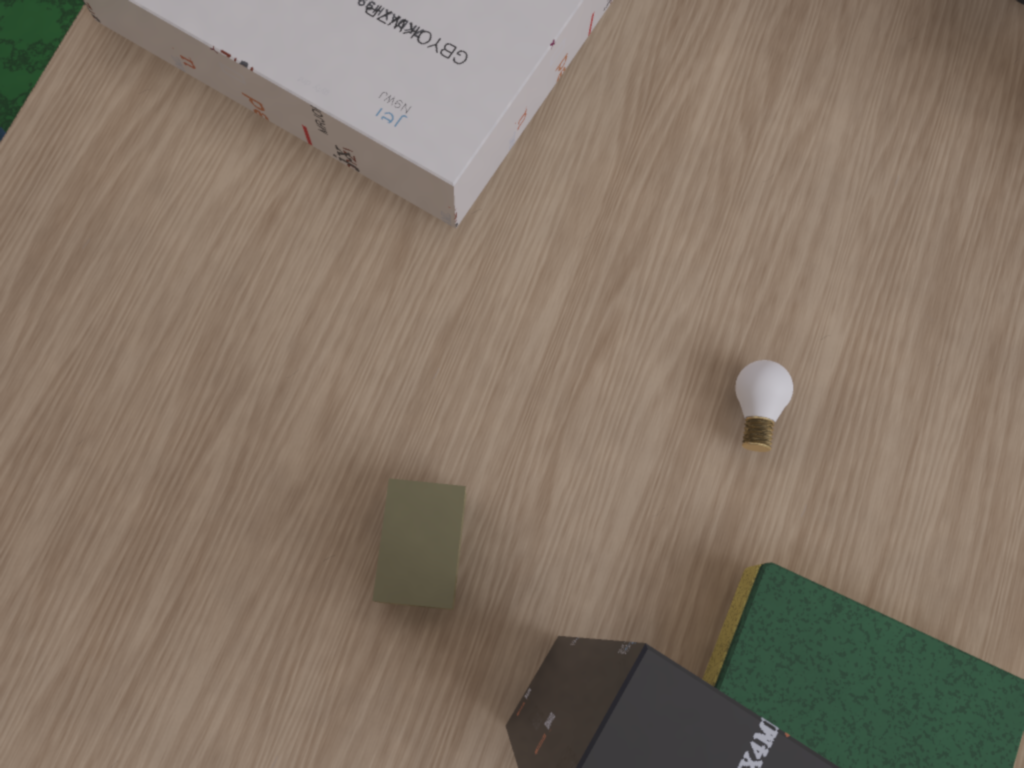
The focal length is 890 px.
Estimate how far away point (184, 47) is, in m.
0.383
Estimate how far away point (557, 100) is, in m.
0.412
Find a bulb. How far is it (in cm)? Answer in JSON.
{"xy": [762, 401], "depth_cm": 35.7}
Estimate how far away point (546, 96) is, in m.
0.411
